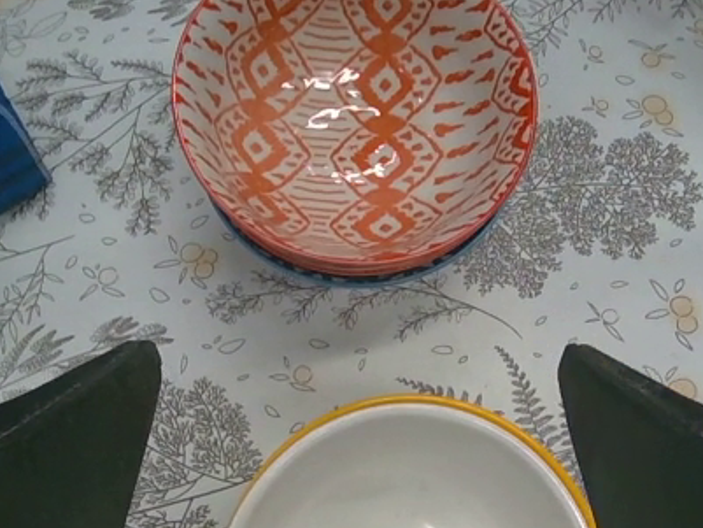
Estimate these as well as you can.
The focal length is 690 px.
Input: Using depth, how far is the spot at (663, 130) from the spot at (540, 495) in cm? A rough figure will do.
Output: ~19 cm.
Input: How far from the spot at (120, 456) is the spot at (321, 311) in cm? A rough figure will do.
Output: ~17 cm.
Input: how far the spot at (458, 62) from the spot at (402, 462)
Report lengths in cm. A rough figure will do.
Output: ~14 cm.
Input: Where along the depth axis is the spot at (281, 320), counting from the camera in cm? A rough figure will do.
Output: ~29 cm.
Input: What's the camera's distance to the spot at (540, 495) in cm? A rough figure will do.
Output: ~21 cm.
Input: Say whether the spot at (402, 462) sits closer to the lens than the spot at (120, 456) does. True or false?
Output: False.
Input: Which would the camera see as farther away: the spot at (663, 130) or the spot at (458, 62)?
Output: The spot at (663, 130).
